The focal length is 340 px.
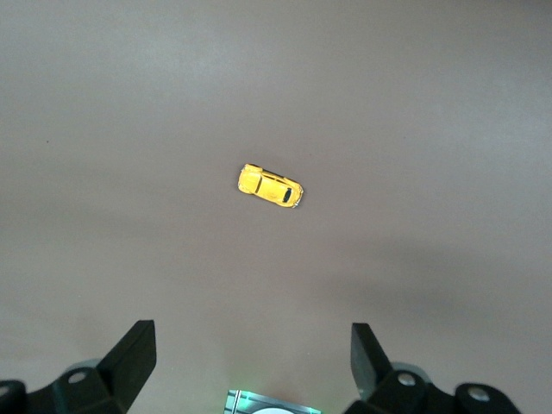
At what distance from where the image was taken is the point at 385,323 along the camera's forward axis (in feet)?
2.030

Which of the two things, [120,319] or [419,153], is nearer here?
[419,153]

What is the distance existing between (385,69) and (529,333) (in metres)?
0.537

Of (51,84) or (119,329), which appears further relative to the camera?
(119,329)

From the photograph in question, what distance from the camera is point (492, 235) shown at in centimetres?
56.7

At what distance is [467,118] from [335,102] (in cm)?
21.2

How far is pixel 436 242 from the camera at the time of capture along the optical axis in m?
0.578

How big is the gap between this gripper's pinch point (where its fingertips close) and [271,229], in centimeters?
43.2

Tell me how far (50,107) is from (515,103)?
2.528 ft

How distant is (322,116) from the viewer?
1.791ft

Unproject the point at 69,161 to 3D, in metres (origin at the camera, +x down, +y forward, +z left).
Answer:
(-0.084, 0.594, 0.375)

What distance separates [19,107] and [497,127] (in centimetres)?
80.6

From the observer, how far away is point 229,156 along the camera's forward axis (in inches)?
22.51

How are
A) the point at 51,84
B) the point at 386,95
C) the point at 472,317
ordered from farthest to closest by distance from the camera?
the point at 472,317 → the point at 51,84 → the point at 386,95

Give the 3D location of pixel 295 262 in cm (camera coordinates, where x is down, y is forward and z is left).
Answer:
(9.8, 60.6, -3.1)

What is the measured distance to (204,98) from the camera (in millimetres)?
553

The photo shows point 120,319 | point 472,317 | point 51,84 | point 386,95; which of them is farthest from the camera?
point 120,319

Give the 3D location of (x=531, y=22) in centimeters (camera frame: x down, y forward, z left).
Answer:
(-27.6, 49.3, -37.6)

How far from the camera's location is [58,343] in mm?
684

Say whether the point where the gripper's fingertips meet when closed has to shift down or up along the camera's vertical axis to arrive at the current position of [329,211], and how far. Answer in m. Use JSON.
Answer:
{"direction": "up", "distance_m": 0.054}

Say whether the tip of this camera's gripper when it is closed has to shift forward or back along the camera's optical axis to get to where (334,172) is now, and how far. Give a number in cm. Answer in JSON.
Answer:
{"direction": "forward", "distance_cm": 40.1}

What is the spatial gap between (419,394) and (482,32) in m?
0.580

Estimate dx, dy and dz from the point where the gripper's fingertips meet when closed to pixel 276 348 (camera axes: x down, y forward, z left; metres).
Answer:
(0.212, 0.484, -0.007)

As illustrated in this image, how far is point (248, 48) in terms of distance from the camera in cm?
53.0

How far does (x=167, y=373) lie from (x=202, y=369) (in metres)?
0.074

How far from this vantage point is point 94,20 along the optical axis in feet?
1.764

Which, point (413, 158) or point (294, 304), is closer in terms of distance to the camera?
point (413, 158)
